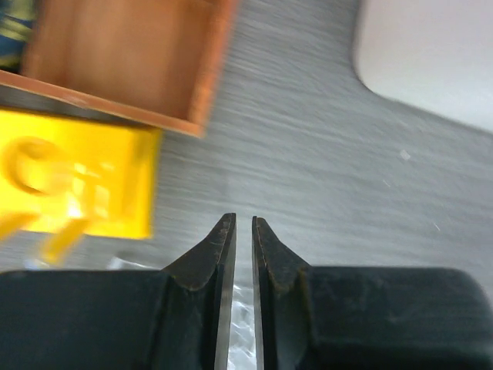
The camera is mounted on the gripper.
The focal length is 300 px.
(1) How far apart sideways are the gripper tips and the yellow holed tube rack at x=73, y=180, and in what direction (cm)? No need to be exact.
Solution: 11 centimeters to the left
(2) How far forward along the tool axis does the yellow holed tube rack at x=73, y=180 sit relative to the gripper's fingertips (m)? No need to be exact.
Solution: roughly 0.04 meters
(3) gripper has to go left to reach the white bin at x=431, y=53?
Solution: no
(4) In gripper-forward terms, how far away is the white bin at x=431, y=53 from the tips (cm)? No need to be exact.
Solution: roughly 15 centimeters
